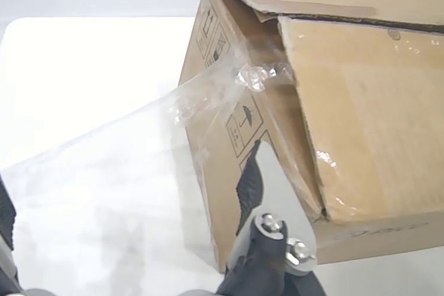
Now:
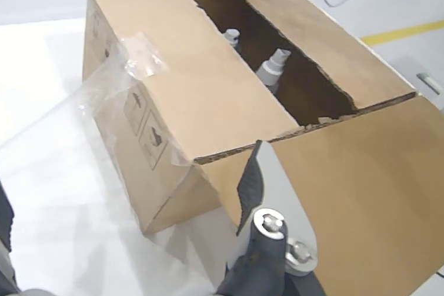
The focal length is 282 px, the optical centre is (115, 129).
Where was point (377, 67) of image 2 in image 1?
out of view
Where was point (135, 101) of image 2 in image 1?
[245, 116]
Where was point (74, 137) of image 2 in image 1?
[159, 143]
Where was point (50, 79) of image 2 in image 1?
[146, 76]
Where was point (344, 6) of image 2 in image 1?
out of view
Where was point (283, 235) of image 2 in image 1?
on the gripper
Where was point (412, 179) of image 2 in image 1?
out of view
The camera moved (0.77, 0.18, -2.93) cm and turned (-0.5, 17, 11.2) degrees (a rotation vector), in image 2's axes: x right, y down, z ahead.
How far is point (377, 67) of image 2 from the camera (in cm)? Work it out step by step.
Match in image 1: out of view, so can't triangulate
Depth by eye ≈ 30.4 cm
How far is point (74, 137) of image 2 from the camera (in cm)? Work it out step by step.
Match in image 1: (159, 143)
Lens distortion: small
Without the rotation = (159, 143) rotated by (0.5, -17, -11.2) degrees = (77, 140)
Parallax in x = 77 - 74 = 3 px, too small to triangulate
Depth by eye ≈ 38.3 cm
